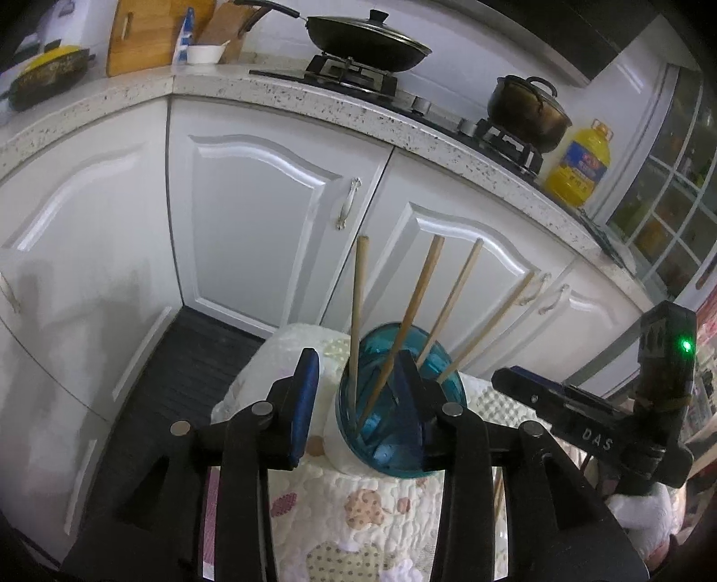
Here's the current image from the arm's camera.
viewer distance to the surface at x=456, y=228 (centimetres):
46.9
camera proximity the surface at x=521, y=105 vs the surface at x=236, y=90:
surface at x=236, y=90
the surface at x=287, y=248 camera range (centimetres):
56.3
estimated depth of the surface at x=192, y=167 (centimetres):
45.1
depth reading for the surface at x=575, y=298 (centimetres):
51.5
